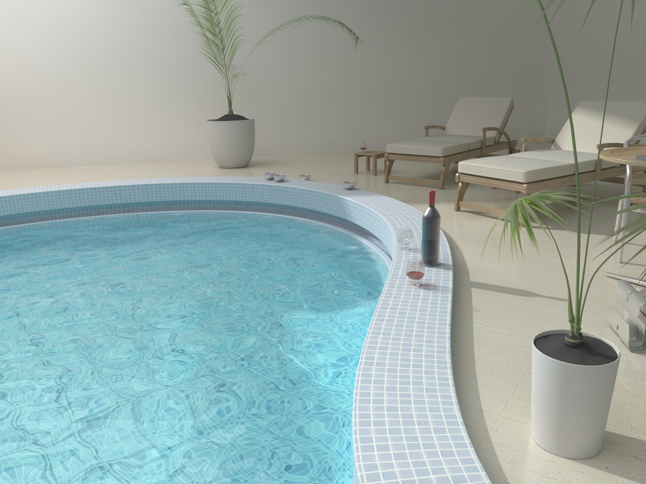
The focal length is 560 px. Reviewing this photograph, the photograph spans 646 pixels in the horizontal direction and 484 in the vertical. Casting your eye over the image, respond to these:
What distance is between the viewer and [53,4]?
764 cm

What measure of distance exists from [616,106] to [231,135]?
450cm

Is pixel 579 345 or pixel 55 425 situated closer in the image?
pixel 579 345

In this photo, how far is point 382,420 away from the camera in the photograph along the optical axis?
1782mm

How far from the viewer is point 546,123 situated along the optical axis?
958 cm

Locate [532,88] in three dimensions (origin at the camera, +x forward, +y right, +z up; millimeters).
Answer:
(9362, 3500, 2571)

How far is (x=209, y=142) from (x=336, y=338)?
510 cm

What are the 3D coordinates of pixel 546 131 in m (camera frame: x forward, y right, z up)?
(9.62, 3.84, 1.90)

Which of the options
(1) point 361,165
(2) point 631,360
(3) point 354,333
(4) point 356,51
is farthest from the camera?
(4) point 356,51

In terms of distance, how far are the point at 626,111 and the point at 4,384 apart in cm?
523

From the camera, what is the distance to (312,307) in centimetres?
354

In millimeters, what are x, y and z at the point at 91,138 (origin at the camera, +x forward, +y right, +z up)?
(8199, -3389, 1512)

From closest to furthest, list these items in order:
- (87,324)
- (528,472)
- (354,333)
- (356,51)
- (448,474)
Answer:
(448,474)
(528,472)
(354,333)
(87,324)
(356,51)

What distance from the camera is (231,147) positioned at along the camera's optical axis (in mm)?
7446

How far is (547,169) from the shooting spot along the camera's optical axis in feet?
14.1

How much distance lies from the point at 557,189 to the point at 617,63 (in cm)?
342

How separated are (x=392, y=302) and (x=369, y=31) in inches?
270

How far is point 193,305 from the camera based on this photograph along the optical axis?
3640 mm

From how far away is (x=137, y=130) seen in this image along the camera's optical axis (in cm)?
829

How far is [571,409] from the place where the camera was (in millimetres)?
1645

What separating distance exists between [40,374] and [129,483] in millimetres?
1093

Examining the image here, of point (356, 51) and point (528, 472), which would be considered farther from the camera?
point (356, 51)

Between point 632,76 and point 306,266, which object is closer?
point 306,266
